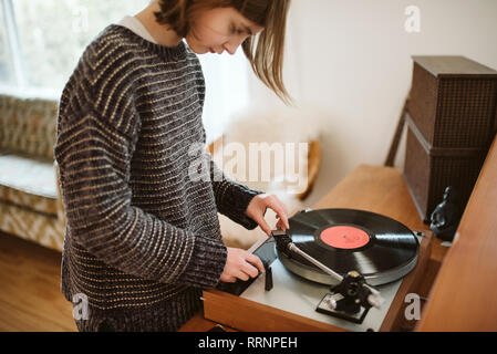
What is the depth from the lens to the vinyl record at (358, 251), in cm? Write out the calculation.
Opposite edges: (275, 244), (419, 247)
True size across the view ≈ 28.8 cm
Size in pixels = √((419 - 275)² + (247 - 244)²) = 144 px
Focal length ≈ 450 px
Distance from the camera = focal length × true size / size in pixels = 450 × 28.8 / 144 = 90.0 cm
